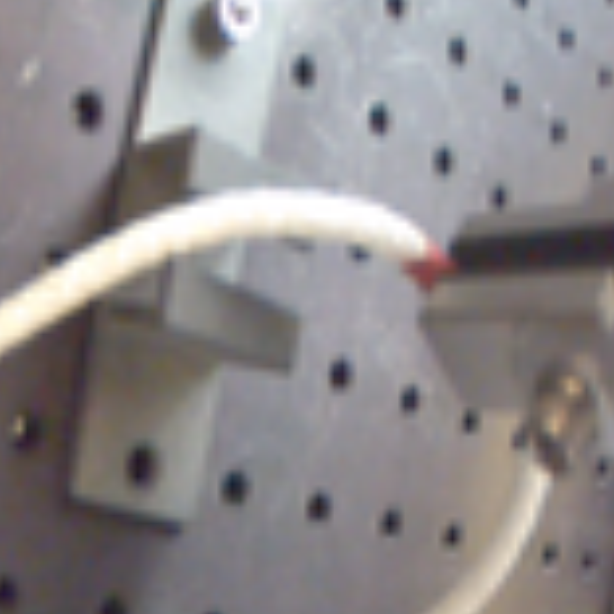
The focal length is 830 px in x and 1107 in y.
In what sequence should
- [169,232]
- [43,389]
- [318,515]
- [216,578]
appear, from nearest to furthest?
[169,232], [43,389], [216,578], [318,515]

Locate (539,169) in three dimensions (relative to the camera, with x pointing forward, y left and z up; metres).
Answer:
(0.249, -0.072, 0.032)

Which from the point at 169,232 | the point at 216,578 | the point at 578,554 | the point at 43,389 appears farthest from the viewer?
the point at 578,554

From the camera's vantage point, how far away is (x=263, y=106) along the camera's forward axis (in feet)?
0.59

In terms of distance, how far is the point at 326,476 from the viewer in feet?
0.65

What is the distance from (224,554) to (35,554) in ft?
0.14

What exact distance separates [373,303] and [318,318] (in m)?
0.02

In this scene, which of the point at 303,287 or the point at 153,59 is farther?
the point at 303,287

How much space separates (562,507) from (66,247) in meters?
0.18

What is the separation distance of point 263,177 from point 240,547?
66mm

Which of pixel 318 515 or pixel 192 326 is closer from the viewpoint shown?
pixel 192 326

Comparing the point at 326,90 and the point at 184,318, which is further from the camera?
the point at 326,90

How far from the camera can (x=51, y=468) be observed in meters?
0.15

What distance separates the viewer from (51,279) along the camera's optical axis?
133 mm

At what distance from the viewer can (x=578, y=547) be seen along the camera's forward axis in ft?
0.88

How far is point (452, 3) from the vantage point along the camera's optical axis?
0.732 ft

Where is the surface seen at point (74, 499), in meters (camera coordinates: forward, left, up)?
(0.156, 0.045, -0.028)

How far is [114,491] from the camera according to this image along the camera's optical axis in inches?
6.27

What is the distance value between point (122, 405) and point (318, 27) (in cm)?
8.3

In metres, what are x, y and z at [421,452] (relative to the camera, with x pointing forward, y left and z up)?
(0.217, -0.030, -0.029)

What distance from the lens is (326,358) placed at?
197 mm

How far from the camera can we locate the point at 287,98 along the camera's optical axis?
0.19m

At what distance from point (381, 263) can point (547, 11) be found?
0.10 meters
